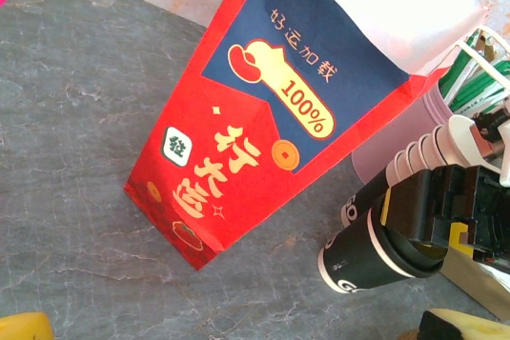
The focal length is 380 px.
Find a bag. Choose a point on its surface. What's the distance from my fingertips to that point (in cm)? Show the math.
Where the fingertips would meet: pixel (232, 330), depth: about 9.4 cm
Bag: pixel (252, 124), depth: about 24.1 cm
Forward = object depth - fingertip depth = 24.1 - 9.4 = 14.7 cm
Right of the fingertips: about 1.4 cm
Down from the fingertips: about -7.8 cm
Straight-line distance = sqrt(forward^2 + right^2 + down^2) = sqrt(14.7^2 + 1.4^2 + (-7.8)^2) = 16.7 cm
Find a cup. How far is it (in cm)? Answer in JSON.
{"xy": [374, 248], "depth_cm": 35.7}
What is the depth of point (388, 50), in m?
0.161
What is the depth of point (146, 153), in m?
0.317
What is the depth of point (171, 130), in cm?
28.4
